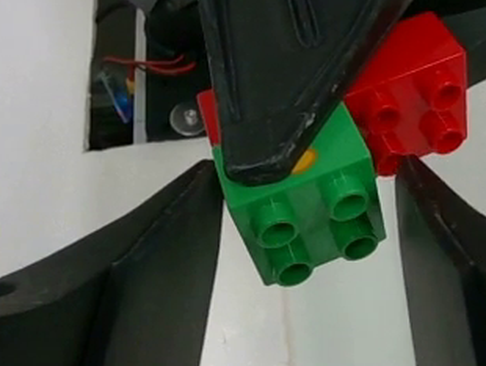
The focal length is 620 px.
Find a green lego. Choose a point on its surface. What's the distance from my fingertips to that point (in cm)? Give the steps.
Where the fingertips would meet: at (309, 171), depth ≈ 14.9 cm
Green lego: at (315, 219), depth ≈ 13.4 cm
Forward = object depth - fingertip depth = 13.4 - 14.9 = -1.5 cm
Right of the fingertips ≈ 0.2 cm
Down from the fingertips ≈ 0.8 cm
Distance = √(forward² + right² + down²) = √((-1.5)² + 0.2² + 0.8²) = 1.7 cm
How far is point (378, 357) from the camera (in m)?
0.38
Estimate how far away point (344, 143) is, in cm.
13.2
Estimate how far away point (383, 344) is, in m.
0.38
